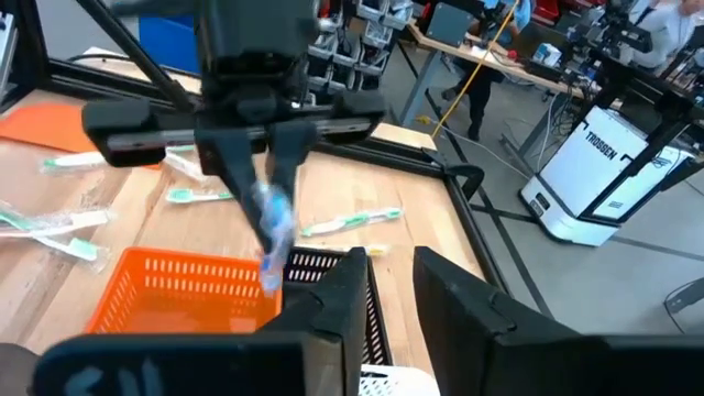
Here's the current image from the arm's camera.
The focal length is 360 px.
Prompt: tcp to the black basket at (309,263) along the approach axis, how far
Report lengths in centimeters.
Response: about 27.5 centimeters

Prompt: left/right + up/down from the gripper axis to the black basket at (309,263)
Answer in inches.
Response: left 2.5 inches; down 6.5 inches

